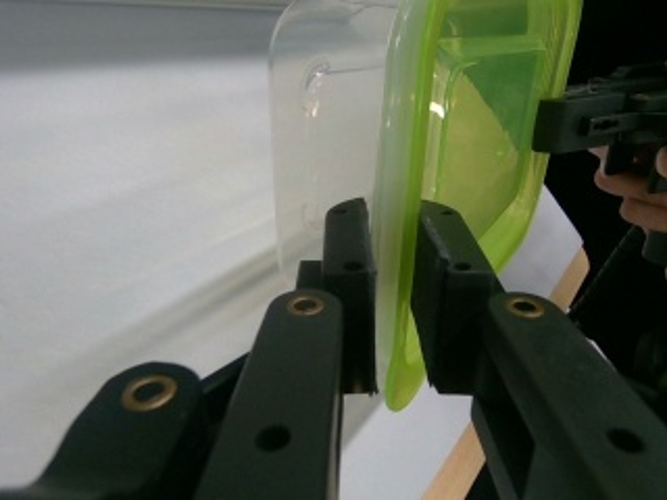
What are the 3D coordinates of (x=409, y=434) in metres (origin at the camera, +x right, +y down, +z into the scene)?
(0.039, 0.095, 0.230)

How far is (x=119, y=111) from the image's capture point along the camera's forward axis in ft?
0.72

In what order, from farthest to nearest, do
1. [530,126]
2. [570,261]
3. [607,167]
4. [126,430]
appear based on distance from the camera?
[570,261] → [607,167] → [530,126] → [126,430]

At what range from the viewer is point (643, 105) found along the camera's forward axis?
0.621ft

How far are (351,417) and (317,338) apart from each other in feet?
0.53

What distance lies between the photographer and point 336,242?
9.4 cm

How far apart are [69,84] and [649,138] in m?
0.26

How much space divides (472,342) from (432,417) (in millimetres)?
179

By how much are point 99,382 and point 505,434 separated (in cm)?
14.5

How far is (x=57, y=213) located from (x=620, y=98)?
0.797ft

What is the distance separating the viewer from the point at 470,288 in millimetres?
80

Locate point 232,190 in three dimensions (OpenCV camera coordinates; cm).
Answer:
(-5.2, -3.1, 23.6)

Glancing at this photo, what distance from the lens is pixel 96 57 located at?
22.5 centimetres

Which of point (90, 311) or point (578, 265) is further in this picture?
point (578, 265)

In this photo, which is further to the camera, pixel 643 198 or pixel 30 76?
pixel 643 198

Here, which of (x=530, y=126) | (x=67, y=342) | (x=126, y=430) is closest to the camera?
(x=126, y=430)

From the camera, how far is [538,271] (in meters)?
0.39

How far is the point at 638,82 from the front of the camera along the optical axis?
218 millimetres

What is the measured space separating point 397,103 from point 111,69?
0.621 ft

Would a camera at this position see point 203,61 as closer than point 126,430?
No

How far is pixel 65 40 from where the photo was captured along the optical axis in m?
0.22

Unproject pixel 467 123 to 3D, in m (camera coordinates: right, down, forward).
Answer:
(0.055, -0.052, 0.182)

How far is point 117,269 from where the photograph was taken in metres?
0.18
